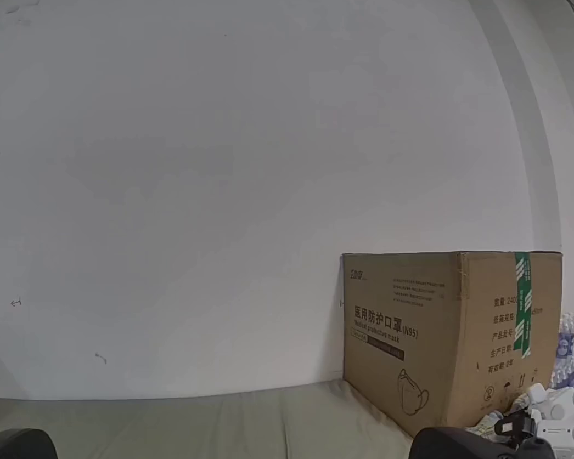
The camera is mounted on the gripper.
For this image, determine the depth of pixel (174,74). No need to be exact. 108 cm
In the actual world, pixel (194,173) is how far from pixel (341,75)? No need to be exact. 78 cm
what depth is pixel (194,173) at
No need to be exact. 107 cm
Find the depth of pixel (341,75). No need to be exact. 129 cm
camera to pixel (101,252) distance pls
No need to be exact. 94 cm
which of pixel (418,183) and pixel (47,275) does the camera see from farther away pixel (418,183)
